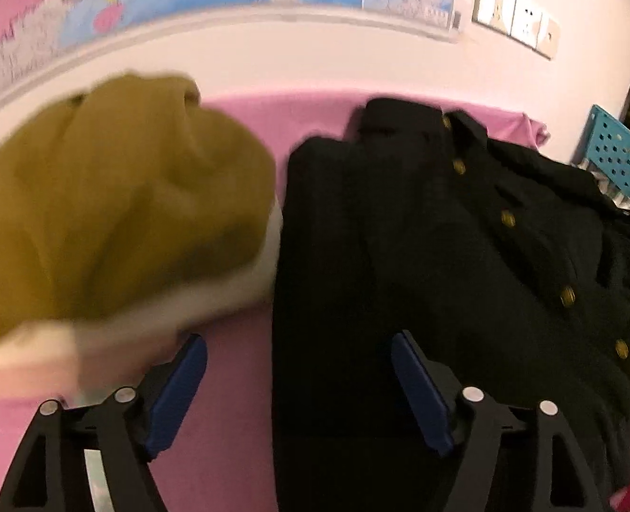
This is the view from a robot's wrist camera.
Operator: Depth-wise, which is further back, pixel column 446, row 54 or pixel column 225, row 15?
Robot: I'd go with pixel column 446, row 54.
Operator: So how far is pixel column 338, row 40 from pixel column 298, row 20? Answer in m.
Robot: About 0.050 meters apart.
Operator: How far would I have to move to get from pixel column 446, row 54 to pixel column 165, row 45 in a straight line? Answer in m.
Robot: 0.332 meters or so.
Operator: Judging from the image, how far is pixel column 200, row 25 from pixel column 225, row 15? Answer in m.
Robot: It's about 0.026 meters.
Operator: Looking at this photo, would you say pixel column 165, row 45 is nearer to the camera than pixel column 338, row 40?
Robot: yes
